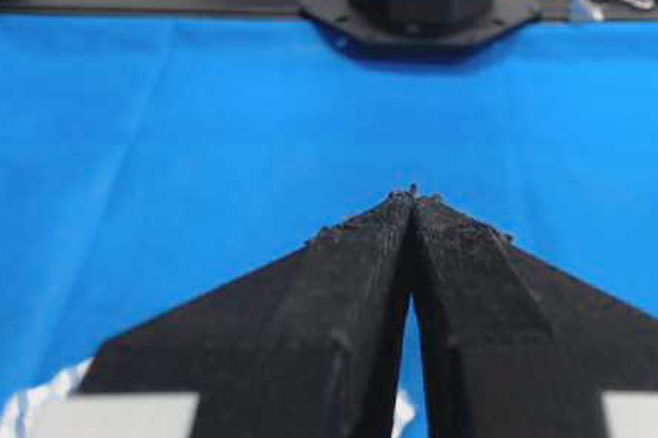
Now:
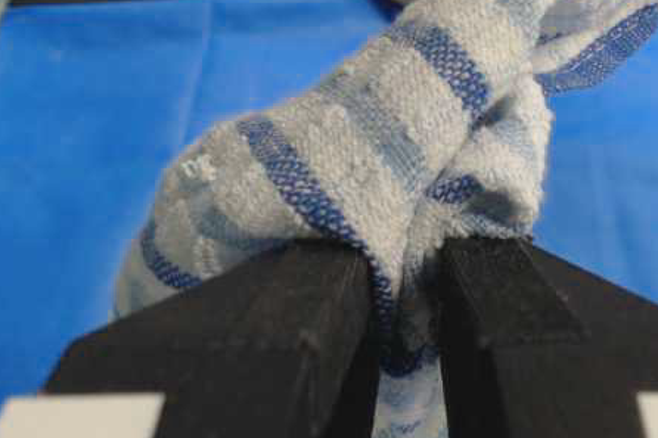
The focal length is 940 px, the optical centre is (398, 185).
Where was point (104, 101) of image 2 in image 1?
[66, 91]
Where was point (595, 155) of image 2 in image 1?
[509, 153]
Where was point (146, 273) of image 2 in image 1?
moved
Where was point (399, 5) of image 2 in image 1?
[343, 33]
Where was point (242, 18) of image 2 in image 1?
[200, 37]
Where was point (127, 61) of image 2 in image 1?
[91, 63]
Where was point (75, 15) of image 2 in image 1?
[45, 25]
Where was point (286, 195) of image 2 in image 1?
moved
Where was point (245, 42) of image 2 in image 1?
[201, 55]
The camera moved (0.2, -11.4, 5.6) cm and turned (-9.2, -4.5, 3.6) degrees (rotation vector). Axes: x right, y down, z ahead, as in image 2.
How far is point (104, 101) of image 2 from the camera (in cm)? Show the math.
Match in image 1: (66, 91)
Lens distortion: small
Corrected for the turn = (66, 91) rotated by (9.2, 4.5, -3.6) degrees = (129, -42)
Disparity in y = -42 − 101 = -143 px
Pixels from centre = -42 − 185 = -227 px
Depth = (focal length × move down − pixels from centre × move ahead) ÷ disparity = (940 × (-11.4) − (-227) × 5.6) ÷ (-143) = (-10716 − (-1271.2)) ÷ (-143) = -9444.8 ÷ (-143) = 66.0 cm
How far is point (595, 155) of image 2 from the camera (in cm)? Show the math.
Match in image 1: (509, 153)
Lens distortion: small
Corrected for the turn = (509, 153) rotated by (9.2, 4.5, -3.6) degrees = (581, -11)
Disparity in y = -11 − 155 = -166 px
Pixels from centre = -11 − 185 = -196 px
Depth = (focal length × move down − pixels from centre × move ahead) ÷ disparity = (940 × (-11.4) − (-196) × 5.6) ÷ (-166) = (-10716 − (-1097.6)) ÷ (-166) = -9618.4 ÷ (-166) = 57.9 cm
